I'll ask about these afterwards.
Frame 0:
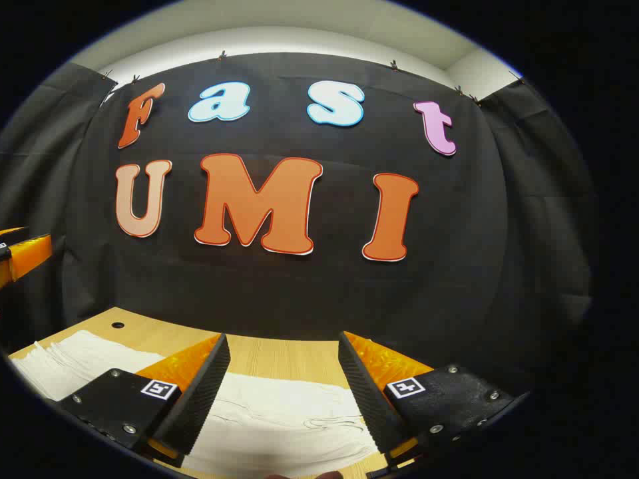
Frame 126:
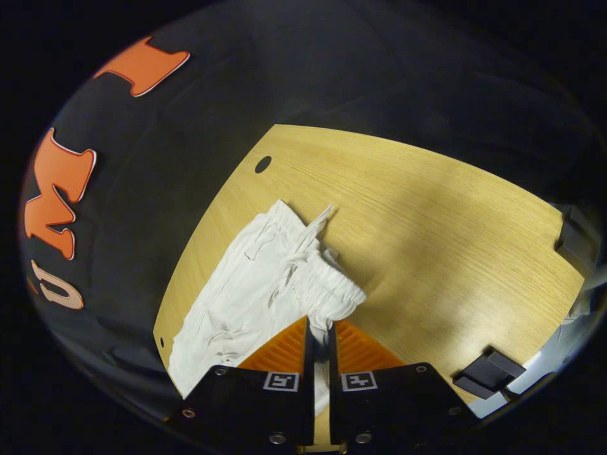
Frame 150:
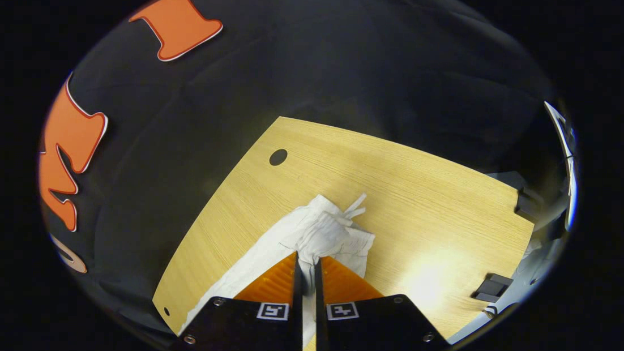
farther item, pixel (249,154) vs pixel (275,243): Pixel (249,154)
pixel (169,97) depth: 26 cm
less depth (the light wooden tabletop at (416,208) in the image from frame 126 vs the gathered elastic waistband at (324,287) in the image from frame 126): The gathered elastic waistband
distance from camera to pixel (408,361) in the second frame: 14 cm
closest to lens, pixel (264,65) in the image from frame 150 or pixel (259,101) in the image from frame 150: Pixel (264,65) in the image from frame 150
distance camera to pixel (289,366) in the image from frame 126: 8 cm
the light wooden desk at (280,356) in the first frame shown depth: 57 cm
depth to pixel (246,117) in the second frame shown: 47 cm
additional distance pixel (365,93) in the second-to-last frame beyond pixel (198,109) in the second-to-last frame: 10 cm
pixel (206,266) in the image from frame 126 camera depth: 44 cm
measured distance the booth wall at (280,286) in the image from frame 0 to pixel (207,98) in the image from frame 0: 74 cm
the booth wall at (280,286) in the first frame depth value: 63 cm
